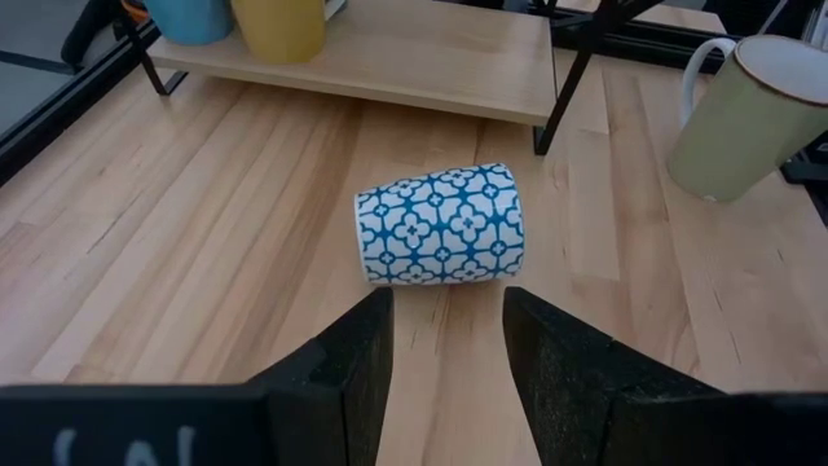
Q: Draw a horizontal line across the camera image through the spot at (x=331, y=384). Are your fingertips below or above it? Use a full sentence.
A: The fingertips appear above the spot at (x=331, y=384) in the camera image.
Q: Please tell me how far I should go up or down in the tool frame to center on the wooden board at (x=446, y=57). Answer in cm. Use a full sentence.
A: The up/down offset of the wooden board at (x=446, y=57) from the tool axis, in the gripper frame, is 8.3 centimetres up.
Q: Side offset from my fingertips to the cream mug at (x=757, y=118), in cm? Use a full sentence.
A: The lateral offset of the cream mug at (x=757, y=118) from the gripper fingertips is 25.9 centimetres to the right.
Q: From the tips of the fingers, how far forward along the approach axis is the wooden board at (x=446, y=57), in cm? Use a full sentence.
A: The gripper's remaining advance to be level with the wooden board at (x=446, y=57) is 37.8 centimetres.
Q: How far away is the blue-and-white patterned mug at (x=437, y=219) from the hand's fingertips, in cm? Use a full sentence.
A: Right now, the blue-and-white patterned mug at (x=437, y=219) is 15.9 centimetres from the gripper tips.
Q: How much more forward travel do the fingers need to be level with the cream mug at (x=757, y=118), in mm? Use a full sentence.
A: The fingertips would draw even with the cream mug at (x=757, y=118) after a forward move of 246 millimetres.
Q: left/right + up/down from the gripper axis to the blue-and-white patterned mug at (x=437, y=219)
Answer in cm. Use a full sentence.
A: The alignment correction needed for the blue-and-white patterned mug at (x=437, y=219) in the gripper's frame is 0.2 centimetres to the right and 2.5 centimetres down.
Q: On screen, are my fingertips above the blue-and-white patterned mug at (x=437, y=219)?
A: No.
